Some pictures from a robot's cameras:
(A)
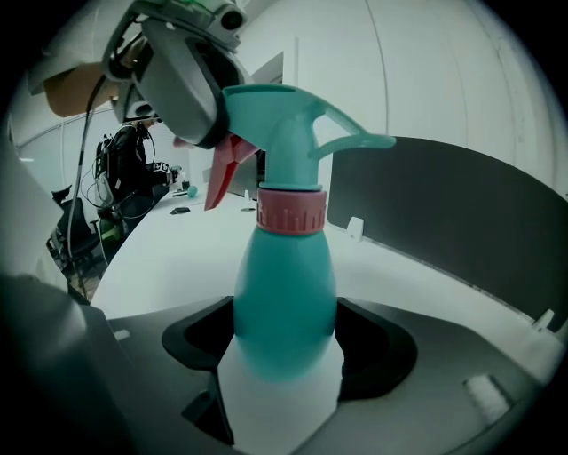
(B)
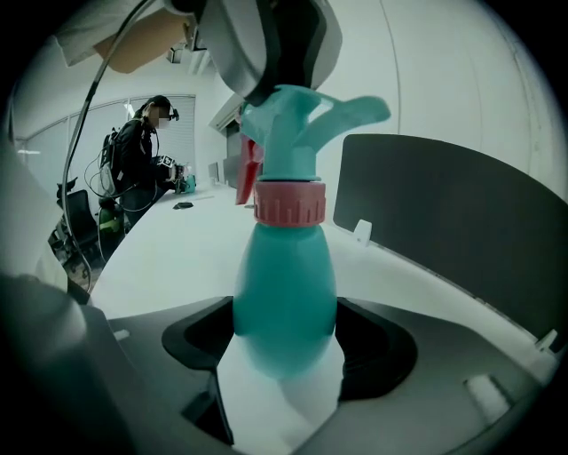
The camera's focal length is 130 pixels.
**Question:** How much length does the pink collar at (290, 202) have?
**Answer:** 3.8 cm

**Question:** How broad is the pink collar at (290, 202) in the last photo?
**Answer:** 2.2 cm

